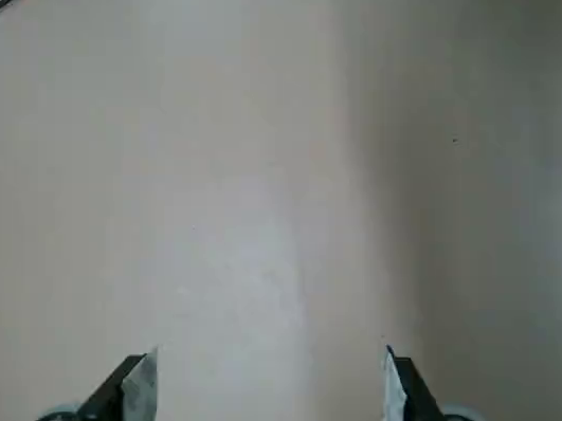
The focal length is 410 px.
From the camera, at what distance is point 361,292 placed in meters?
0.458

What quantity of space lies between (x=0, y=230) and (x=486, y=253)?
1.866 feet

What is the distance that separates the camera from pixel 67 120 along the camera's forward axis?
1.569ft

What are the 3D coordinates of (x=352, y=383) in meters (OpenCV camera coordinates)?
(0.085, 0.204, 0.471)

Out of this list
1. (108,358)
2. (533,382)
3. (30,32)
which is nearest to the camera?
(533,382)

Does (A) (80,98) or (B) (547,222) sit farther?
(A) (80,98)

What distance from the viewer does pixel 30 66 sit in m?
0.476

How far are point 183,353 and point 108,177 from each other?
22.8 centimetres

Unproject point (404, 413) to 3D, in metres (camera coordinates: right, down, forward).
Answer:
(0.035, 0.058, 0.112)

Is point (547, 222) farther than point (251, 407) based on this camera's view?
No

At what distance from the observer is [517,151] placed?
1.380 feet

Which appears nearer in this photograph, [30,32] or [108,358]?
[30,32]

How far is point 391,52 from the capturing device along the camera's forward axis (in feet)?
1.398

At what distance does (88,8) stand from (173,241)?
10.60 inches

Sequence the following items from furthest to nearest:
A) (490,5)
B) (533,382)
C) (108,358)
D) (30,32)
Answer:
(108,358), (30,32), (533,382), (490,5)

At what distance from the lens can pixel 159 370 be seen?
502 millimetres

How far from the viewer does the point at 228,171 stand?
462 mm

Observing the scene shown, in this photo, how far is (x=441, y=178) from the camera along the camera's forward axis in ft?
1.422

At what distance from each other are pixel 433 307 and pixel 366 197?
14.5 cm

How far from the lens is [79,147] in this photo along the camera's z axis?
1.576 feet

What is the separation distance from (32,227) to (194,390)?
0.279m

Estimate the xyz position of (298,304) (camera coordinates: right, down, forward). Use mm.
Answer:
(21, 108, 469)

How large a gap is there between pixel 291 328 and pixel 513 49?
378 millimetres
